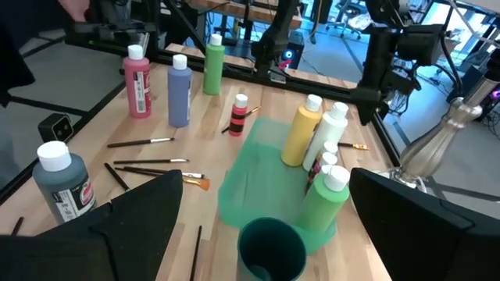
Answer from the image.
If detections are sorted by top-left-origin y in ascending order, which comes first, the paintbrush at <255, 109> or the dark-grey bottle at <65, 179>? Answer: the paintbrush
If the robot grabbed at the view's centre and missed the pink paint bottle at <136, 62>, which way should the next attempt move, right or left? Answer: left
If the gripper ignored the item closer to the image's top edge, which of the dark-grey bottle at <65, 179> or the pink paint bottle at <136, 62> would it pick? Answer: the dark-grey bottle
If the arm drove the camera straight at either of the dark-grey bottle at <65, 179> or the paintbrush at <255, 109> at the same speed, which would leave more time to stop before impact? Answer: the paintbrush
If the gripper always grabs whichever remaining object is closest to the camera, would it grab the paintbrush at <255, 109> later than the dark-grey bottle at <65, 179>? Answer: yes
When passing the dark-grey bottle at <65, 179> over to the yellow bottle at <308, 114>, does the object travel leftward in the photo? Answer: no
